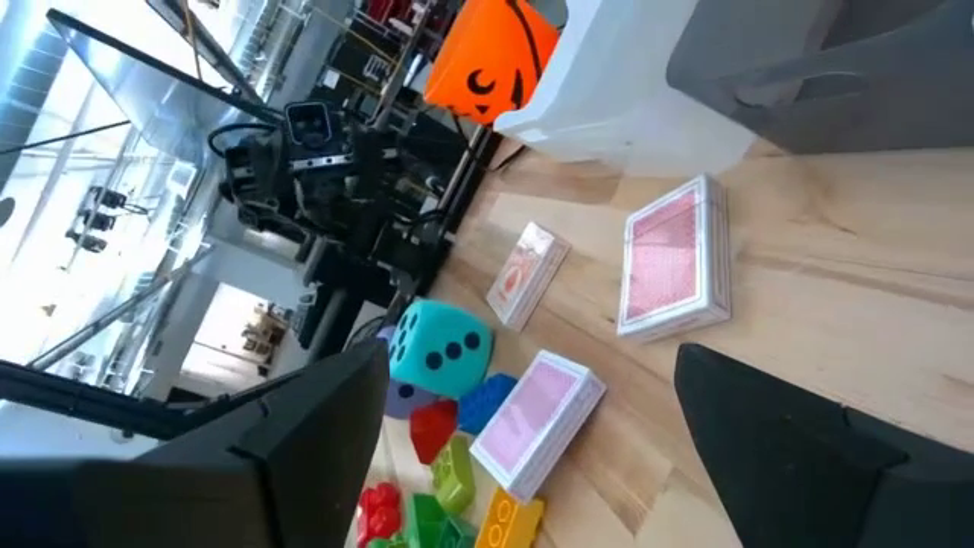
The gap from the gripper tips to the teal die located at (442, 347) is around 36.0 cm.
